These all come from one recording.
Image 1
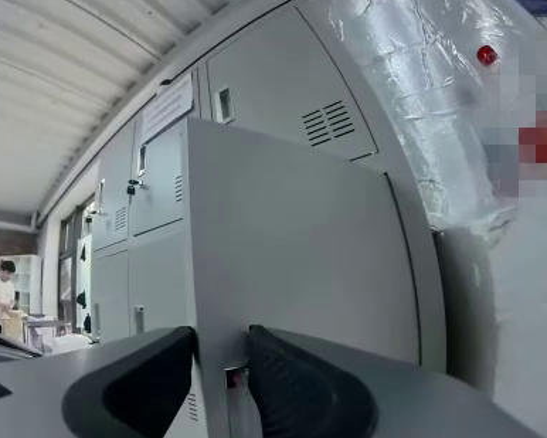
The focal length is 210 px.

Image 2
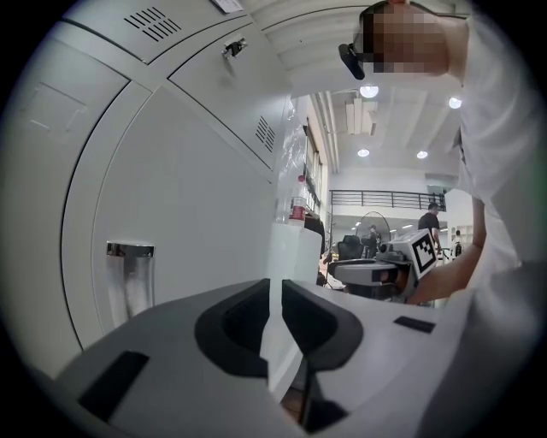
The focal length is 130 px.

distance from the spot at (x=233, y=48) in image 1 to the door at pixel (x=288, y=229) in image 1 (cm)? 53.2 cm
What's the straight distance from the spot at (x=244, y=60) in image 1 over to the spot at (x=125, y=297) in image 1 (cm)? 64.8 cm
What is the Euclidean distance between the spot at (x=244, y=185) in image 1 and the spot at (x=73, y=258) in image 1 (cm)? 359.4 cm
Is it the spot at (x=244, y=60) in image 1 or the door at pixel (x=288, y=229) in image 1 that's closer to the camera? The door at pixel (x=288, y=229) in image 1
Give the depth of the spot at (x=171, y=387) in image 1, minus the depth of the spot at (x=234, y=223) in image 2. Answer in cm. -13.1 cm
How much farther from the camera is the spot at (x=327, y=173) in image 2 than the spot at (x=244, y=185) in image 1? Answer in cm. 534.9 cm
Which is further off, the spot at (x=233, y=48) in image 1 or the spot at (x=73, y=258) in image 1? The spot at (x=73, y=258) in image 1
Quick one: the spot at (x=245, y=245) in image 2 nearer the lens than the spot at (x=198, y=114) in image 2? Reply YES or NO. NO
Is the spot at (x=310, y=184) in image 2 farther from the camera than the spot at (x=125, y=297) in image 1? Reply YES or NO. YES
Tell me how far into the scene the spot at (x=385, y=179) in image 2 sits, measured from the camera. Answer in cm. 469.3 cm
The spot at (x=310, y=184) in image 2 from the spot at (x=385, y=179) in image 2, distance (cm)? 420.9 cm
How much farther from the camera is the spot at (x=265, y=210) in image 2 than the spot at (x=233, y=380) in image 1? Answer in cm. 18.5 cm
